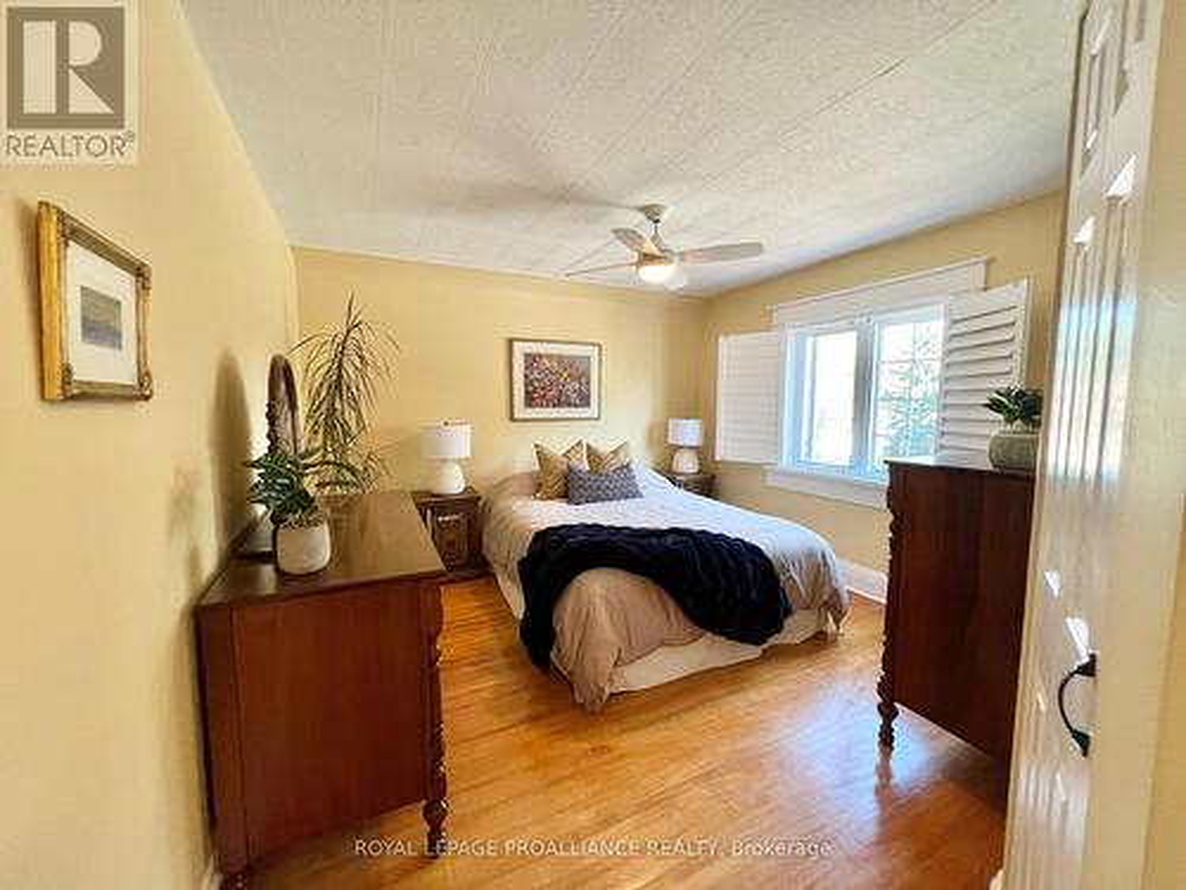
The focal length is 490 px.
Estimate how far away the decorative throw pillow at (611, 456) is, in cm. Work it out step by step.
Edge pixels: (586, 459), (631, 457)
True size ≈ 36.9 cm
Apparent size = √((631 - 586)² + (459 - 457)²) = 45 px
Depth = focal length · true size / apparent size = 490 · 36.9 / 45 = 401.8 cm
